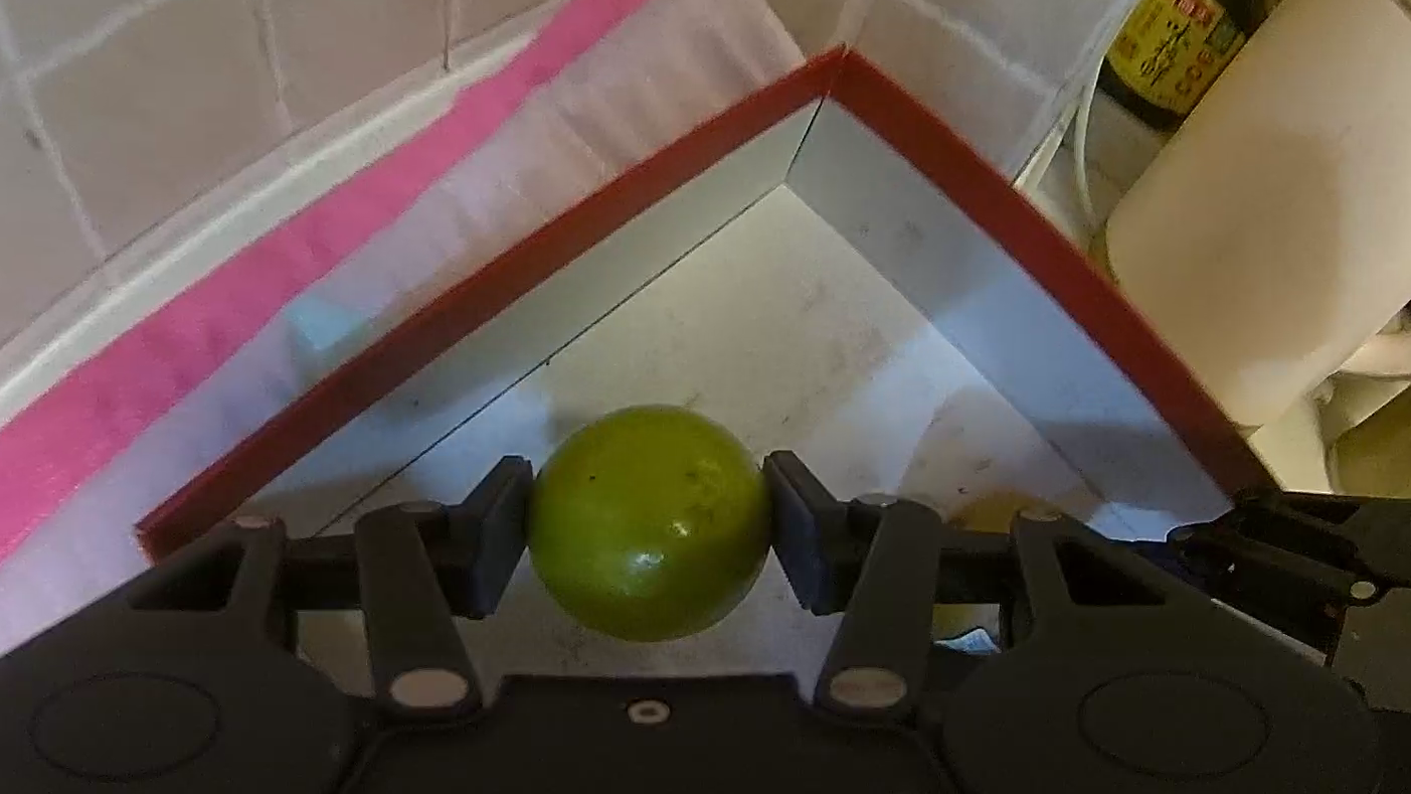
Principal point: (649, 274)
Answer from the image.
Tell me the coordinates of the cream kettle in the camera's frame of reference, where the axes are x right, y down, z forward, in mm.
(287, -32, 242)
